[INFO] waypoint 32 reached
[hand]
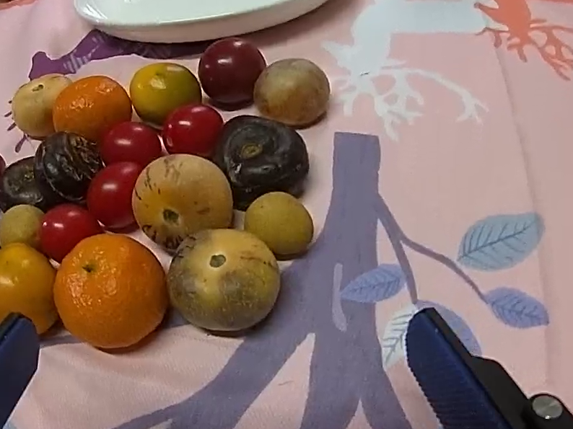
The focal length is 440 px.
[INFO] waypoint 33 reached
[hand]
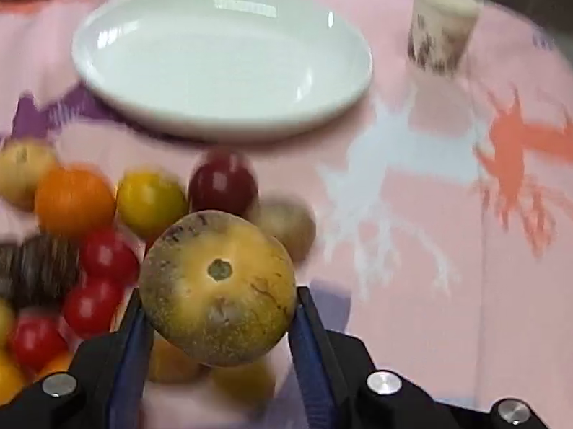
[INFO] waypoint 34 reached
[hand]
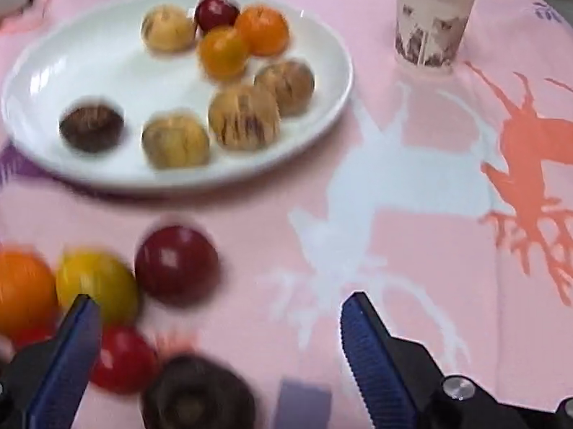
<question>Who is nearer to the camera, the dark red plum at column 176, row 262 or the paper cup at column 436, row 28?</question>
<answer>The dark red plum</answer>
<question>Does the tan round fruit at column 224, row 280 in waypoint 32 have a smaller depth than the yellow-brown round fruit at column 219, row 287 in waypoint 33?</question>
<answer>No</answer>
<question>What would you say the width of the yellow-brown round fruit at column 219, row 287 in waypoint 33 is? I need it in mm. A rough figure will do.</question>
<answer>40 mm</answer>
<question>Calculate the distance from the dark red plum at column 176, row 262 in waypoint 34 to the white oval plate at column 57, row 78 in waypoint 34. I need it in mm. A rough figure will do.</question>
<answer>223 mm</answer>
